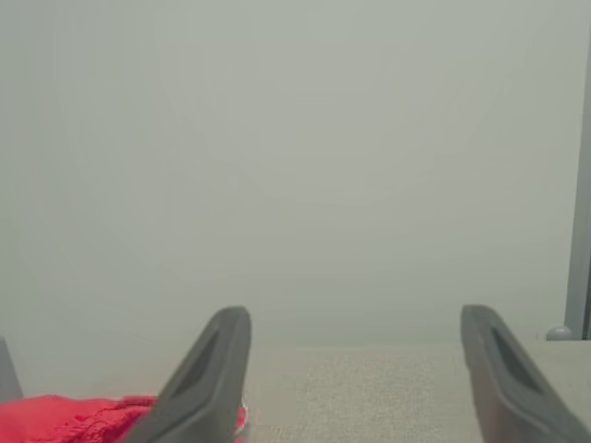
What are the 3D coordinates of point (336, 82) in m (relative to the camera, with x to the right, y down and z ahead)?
(0.057, -0.183, 0.731)

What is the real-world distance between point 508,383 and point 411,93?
679 millimetres

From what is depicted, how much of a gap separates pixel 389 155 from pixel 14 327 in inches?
26.63

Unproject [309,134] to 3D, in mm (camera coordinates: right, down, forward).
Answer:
(22, -117, 753)

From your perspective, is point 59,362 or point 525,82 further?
point 59,362

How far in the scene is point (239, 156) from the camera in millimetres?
779

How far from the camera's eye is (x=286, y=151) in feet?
2.51

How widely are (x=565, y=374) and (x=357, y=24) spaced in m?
0.51

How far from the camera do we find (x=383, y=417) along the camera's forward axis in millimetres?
359

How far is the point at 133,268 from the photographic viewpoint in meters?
0.85

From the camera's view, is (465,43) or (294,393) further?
(465,43)

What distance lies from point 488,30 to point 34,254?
29.22 inches

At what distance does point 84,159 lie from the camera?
821 mm

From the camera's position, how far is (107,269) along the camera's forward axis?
859 millimetres

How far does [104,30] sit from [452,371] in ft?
2.10

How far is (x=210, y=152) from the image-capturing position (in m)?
0.79

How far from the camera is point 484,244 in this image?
2.423 ft

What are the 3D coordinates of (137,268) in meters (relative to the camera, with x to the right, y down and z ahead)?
(-0.240, 0.076, 0.850)

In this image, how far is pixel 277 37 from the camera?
732 mm

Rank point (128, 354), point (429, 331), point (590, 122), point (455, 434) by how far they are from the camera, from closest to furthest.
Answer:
point (455, 434), point (590, 122), point (429, 331), point (128, 354)

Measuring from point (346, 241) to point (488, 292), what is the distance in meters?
0.22

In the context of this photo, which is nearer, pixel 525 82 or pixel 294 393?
pixel 294 393

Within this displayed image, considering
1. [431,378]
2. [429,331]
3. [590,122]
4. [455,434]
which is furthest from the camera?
[429,331]
